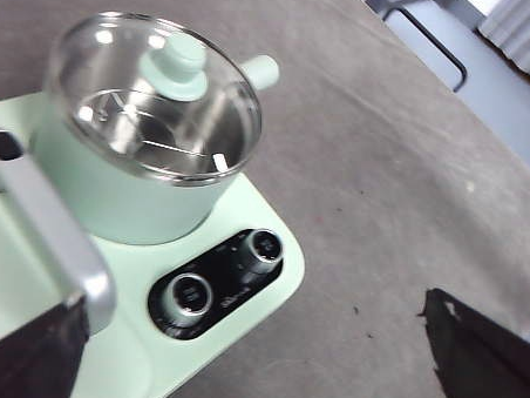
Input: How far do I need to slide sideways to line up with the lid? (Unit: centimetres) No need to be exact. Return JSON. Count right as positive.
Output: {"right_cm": -8}
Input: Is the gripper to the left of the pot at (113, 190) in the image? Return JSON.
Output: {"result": false}
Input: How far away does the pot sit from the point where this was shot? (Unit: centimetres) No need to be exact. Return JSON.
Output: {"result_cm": 35}
